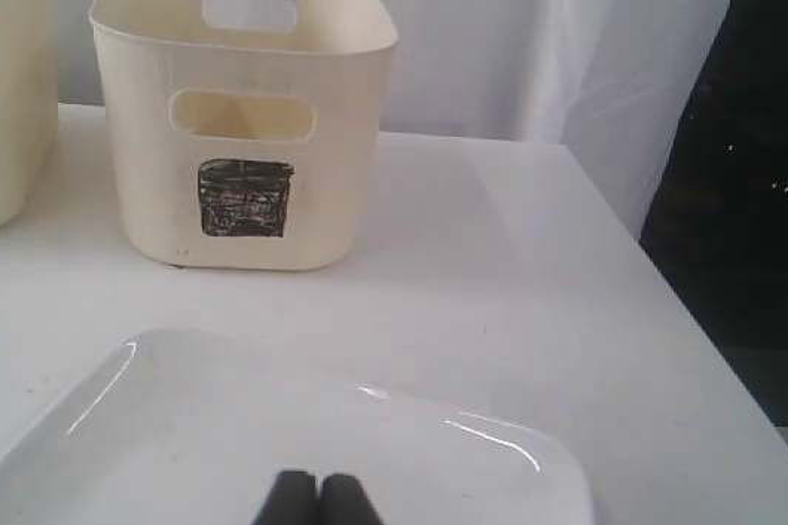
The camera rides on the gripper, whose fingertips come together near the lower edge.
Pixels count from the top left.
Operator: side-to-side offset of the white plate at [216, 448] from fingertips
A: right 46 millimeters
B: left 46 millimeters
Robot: B
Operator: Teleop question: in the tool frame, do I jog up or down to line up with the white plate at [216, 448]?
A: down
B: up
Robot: A
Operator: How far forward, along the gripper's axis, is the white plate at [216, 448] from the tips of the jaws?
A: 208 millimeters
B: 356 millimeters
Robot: A
